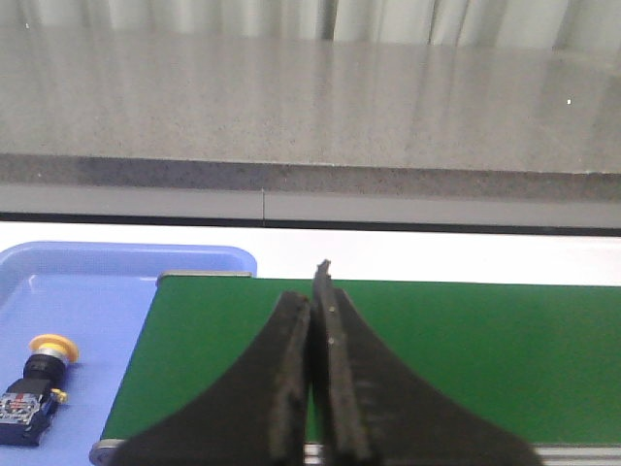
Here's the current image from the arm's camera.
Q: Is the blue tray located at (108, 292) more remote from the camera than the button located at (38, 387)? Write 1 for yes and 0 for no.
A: 1
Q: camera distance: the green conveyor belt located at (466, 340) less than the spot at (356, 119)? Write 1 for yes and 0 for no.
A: 1
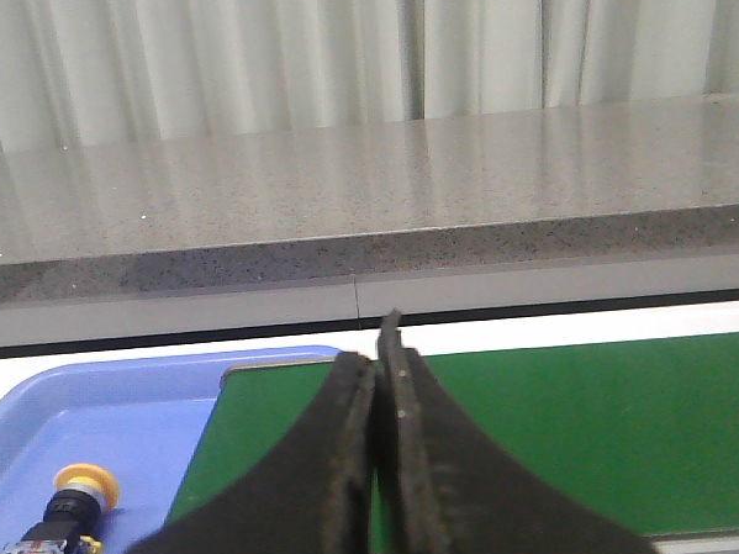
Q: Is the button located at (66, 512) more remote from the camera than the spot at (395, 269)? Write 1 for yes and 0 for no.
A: 0
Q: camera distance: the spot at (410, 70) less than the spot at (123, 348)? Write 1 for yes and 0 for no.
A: 0
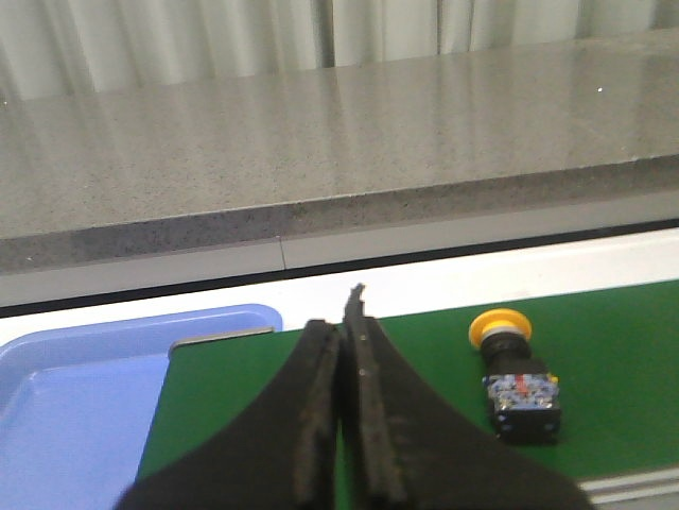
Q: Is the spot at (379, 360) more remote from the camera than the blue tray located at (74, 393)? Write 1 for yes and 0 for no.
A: 0
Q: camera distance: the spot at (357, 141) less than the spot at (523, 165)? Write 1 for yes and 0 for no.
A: 0
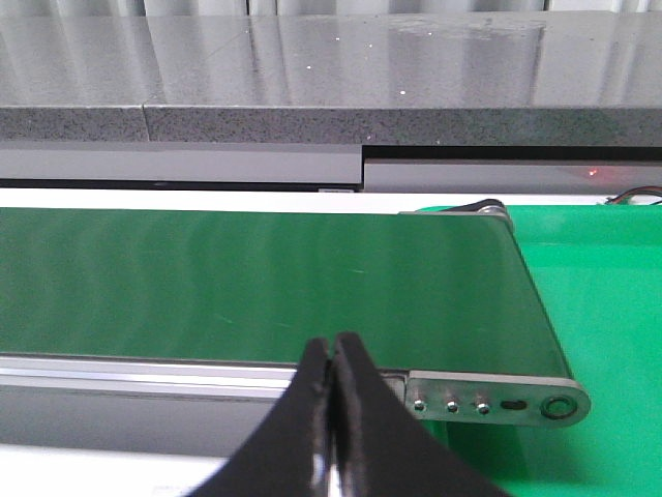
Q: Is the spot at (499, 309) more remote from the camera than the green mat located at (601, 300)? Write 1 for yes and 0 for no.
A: 0
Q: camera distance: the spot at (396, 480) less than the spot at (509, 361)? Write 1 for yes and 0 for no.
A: 1
